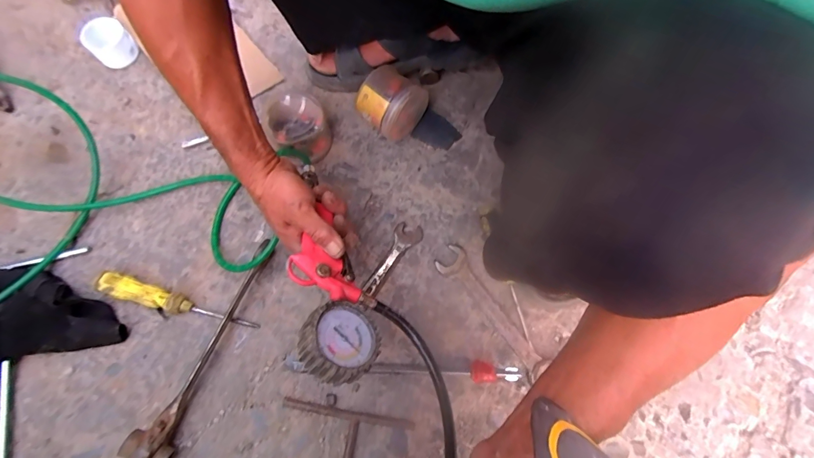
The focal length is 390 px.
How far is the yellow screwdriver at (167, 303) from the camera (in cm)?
48.9
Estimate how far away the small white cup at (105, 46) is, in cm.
59.6
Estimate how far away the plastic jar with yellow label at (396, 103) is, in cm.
55.9
